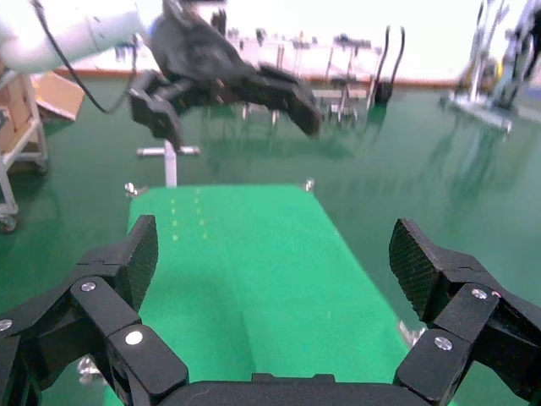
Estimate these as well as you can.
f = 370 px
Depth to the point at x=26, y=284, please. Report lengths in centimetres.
170.6
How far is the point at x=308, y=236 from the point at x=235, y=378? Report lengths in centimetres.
47.7
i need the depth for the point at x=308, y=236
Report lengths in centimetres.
105.4
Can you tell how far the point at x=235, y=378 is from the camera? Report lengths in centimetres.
67.3
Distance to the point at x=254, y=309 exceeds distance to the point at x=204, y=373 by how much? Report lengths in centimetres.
13.9
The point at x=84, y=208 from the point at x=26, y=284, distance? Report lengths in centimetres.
67.1
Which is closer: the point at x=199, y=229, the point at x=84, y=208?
point at x=199, y=229
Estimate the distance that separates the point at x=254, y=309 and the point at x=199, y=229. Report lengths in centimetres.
34.3
